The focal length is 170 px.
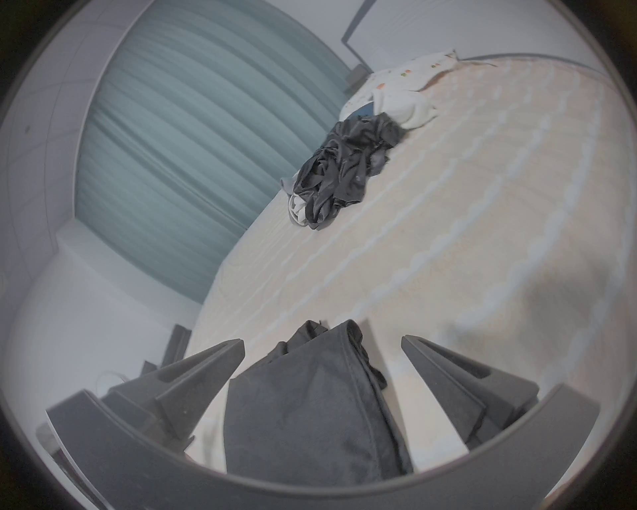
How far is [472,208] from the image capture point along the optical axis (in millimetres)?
167

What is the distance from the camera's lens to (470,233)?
15.7 centimetres

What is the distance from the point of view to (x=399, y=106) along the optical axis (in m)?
0.29
